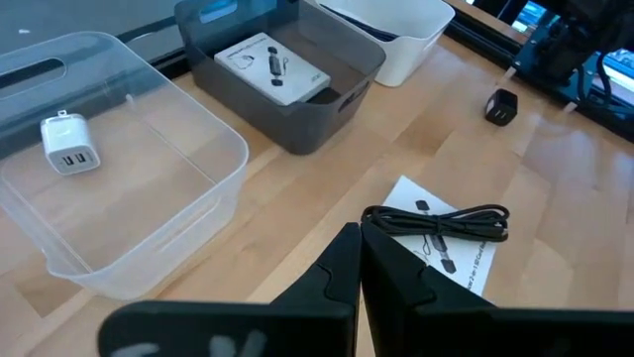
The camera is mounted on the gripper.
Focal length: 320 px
Out of the small black block at x=502, y=106 and point x=192, y=259, the one further from the camera is the small black block at x=502, y=106.
The depth of the small white charger at x=68, y=148 is 0.26 m.
From the lens, point x=72, y=201 is about 0.27 m away.
